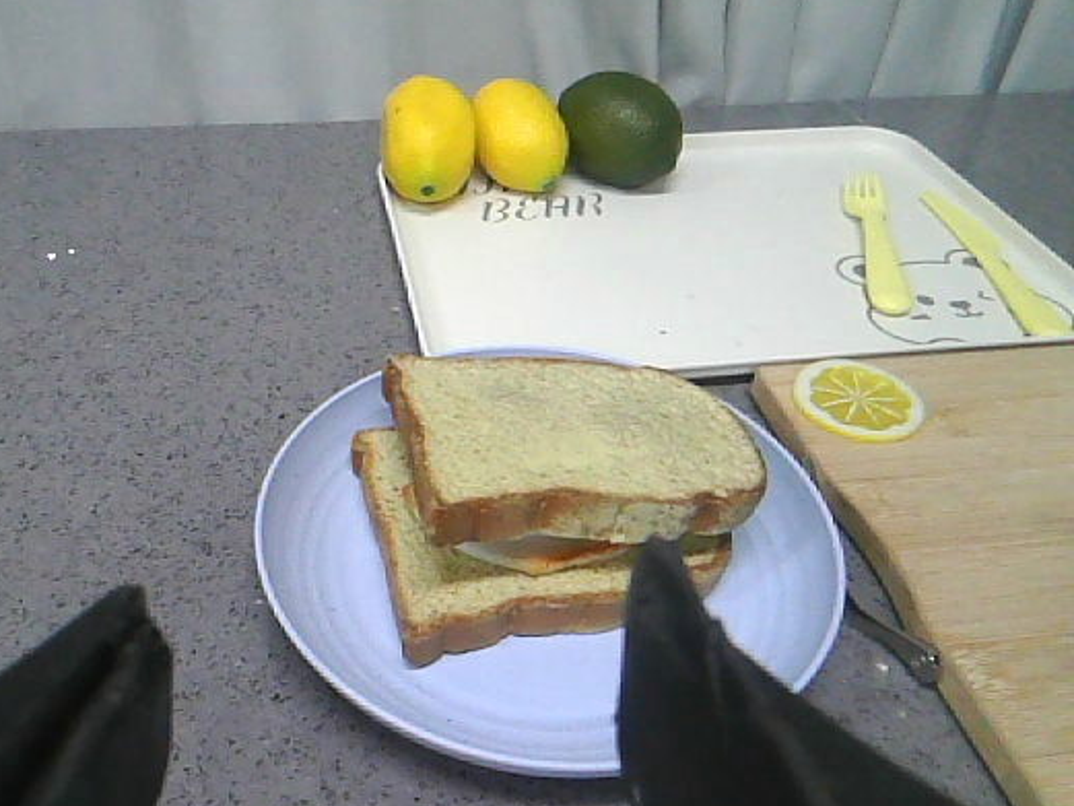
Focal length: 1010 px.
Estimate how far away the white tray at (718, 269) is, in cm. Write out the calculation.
Actual size ~ 37.9 cm
Opposite edges: (407, 286), (1016, 222)
Size in pixels = sqrt((1016 - 407)**2 + (286 - 222)**2) = 612 px
Depth = focal length * actual size / size in pixels = 1010 * 37.9 / 612 = 62.5 cm
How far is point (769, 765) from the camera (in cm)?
8.3
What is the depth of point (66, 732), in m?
0.09
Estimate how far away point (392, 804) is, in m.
0.34
